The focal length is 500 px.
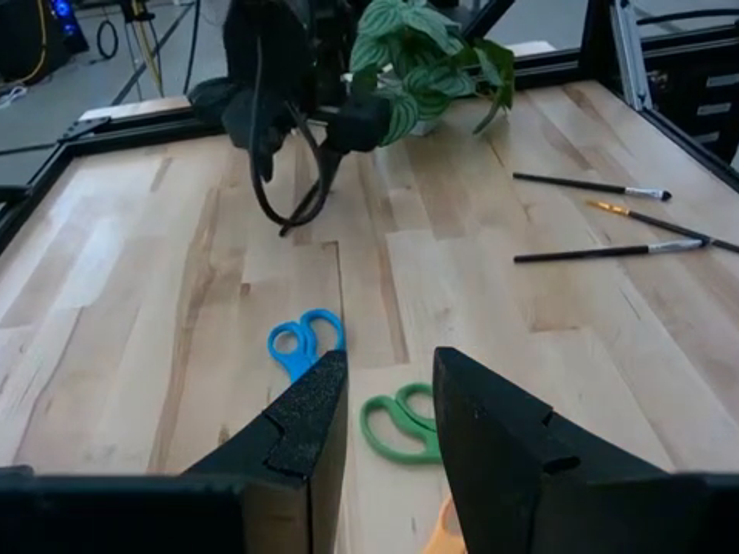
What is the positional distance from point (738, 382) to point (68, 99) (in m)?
4.095

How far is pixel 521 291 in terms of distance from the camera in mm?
393

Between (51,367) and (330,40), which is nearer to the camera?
(51,367)

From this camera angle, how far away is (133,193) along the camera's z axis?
1.893 ft

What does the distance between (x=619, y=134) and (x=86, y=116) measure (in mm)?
742

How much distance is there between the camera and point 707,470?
0.285 m

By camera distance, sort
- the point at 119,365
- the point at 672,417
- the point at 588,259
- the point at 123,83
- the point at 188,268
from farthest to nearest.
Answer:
the point at 123,83 → the point at 188,268 → the point at 588,259 → the point at 119,365 → the point at 672,417

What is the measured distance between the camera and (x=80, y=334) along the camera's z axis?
404 millimetres

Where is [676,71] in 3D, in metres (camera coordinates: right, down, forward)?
(0.409, -0.274, 0.683)

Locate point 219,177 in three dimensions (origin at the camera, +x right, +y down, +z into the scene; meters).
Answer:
(-0.179, -0.118, 0.585)

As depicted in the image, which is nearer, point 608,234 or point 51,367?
point 51,367

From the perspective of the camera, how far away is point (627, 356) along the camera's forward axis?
337mm

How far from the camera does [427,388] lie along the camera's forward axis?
0.330 meters

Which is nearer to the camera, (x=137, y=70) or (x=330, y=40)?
(x=330, y=40)

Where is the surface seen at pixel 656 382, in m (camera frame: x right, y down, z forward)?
(0.180, 0.067, 0.321)

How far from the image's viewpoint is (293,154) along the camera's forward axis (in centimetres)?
60.5

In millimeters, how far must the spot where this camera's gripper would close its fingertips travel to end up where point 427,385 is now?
230

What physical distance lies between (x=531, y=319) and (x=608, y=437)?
0.100m

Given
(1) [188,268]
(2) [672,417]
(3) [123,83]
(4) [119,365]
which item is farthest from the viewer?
(3) [123,83]

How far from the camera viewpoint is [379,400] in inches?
12.79

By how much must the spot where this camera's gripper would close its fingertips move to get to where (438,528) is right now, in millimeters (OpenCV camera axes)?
(31, 110, 148)

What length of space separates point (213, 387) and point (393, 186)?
0.928 ft

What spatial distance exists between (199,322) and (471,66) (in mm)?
395

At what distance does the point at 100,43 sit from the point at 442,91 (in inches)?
186.66

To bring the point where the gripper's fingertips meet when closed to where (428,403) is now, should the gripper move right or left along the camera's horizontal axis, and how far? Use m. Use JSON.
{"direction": "right", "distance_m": 0.033}

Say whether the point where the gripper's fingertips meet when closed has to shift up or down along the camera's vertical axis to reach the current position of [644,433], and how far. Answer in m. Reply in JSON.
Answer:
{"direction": "down", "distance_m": 0.071}

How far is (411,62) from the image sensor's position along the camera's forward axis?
0.534 m
